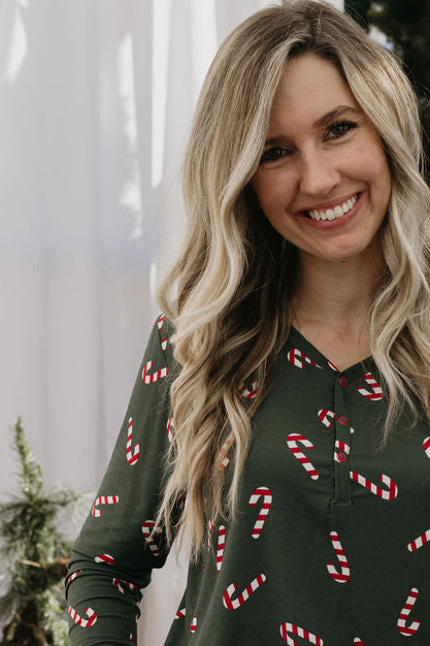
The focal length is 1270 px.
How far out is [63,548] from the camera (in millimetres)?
2166

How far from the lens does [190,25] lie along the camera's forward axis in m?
2.76

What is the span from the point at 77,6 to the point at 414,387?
1614mm

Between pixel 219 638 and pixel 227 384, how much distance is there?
251mm

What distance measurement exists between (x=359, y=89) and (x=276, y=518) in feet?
1.38

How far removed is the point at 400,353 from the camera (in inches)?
48.8

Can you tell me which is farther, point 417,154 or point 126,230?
point 126,230

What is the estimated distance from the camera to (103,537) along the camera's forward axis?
53.1 inches

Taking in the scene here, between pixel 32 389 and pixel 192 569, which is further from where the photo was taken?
pixel 32 389

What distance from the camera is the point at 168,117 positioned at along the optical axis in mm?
2768

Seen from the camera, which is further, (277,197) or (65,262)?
(65,262)

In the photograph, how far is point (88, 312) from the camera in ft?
8.52

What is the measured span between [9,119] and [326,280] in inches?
48.7

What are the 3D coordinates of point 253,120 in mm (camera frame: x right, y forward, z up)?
(38, 1249, 193)

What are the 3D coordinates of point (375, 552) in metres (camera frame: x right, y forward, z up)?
(0.15, 1.16, -0.21)

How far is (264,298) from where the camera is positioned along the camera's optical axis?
4.36 feet

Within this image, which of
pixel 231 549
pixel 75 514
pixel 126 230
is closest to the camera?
pixel 231 549

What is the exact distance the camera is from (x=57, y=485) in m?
2.55

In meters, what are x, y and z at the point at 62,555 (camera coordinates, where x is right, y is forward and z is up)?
(-0.26, 2.16, -0.40)

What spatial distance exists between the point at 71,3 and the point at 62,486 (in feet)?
3.12

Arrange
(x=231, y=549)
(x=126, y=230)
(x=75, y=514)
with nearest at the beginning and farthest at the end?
(x=231, y=549) < (x=75, y=514) < (x=126, y=230)

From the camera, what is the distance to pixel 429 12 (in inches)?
101

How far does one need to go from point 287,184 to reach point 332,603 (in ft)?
1.35
